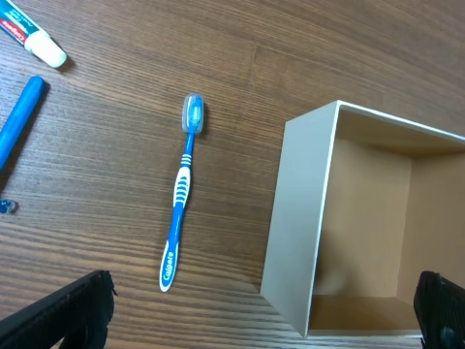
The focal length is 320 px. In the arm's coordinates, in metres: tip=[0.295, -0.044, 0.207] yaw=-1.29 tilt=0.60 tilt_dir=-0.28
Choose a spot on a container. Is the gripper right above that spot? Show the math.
Container: at (383, 195)
Where the gripper would land: (186, 219)
Gap right in the image: about 0.235 m
Gap up in the image: about 0.023 m
Image right, in the arm's axes = (cos(yaw), sin(yaw)) = (cos(-1.29), sin(-1.29)) = (0.277, -0.961)
Image up, in the arm's axes = (-sin(yaw), cos(yaw)) = (0.961, 0.277)
Move = gap right * image right + gap up * image up = 0.235 * (0.277, -0.961) + 0.023 * (0.961, 0.277) = (0.087, -0.219) m
Target = tip + move = (0.295, -0.044) + (0.087, -0.219) = (0.382, -0.263) m
Length of the move = sqrt(0.087^2 + (-0.219)^2) = 0.236 m
Lined up (within 0.02 m)? 0.236 >= 0.02, so no
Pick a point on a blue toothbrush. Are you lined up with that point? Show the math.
Blue toothbrush: at (193, 114)
Where the gripper would land: (186, 219)
Gap right in the image: about 0.002 m
Gap up in the image: about 0.096 m
Image right, in the arm's axes = (cos(yaw), sin(yaw)) = (cos(-1.29), sin(-1.29)) = (0.277, -0.961)
Image up, in the arm's axes = (-sin(yaw), cos(yaw)) = (0.961, 0.277)
Move = gap right * image right + gap up * image up = 0.002 * (0.277, -0.961) + 0.096 * (0.961, 0.277) = (0.093, 0.025) m
Target = tip + move = (0.295, -0.044) + (0.093, 0.025) = (0.388, -0.019) m
Length of the move = sqrt(0.093^2 + 0.025^2) = 0.096 m
Lined up (within 0.02 m)? 0.096 >= 0.02, so no
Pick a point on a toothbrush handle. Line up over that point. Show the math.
Toothbrush handle: at (182, 180)
Where the gripper would land: (186, 219)
Gap right in the image: about -0.005 m
Gap up in the image: about 0.036 m
Image right, in the arm's axes = (cos(yaw), sin(yaw)) = (cos(-1.29), sin(-1.29)) = (0.277, -0.961)
Image up, in the arm's axes = (-sin(yaw), cos(yaw)) = (0.961, 0.277)
Move = gap right * image right + gap up * image up = -0.005 * (0.277, -0.961) + 0.036 * (0.961, 0.277) = (0.033, 0.015) m
Target = tip + move = (0.295, -0.044) + (0.033, 0.015) = (0.328, -0.029) m
Length of the move = sqrt(0.033^2 + 0.015^2) = 0.036 m
Lined up before moving (within 0.02 m)? 0.036 >= 0.02, so no
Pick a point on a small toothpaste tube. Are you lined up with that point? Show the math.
Small toothpaste tube: at (27, 28)
Where the gripper would land: (186, 219)
Gap right in the image: about -0.127 m
Gap up in the image: about 0.154 m
Image right, in the arm's axes = (cos(yaw), sin(yaw)) = (cos(-1.29), sin(-1.29)) = (0.277, -0.961)
Image up, in the arm's axes = (-sin(yaw), cos(yaw)) = (0.961, 0.277)
Move = gap right * image right + gap up * image up = -0.127 * (0.277, -0.961) + 0.154 * (0.961, 0.277) = (0.113, 0.165) m
Target = tip + move = (0.295, -0.044) + (0.113, 0.165) = (0.408, 0.121) m
Length of the move = sqrt(0.113^2 + 0.165^2) = 0.200 m
Lined up (within 0.02 m)? 0.200 >= 0.02, so no
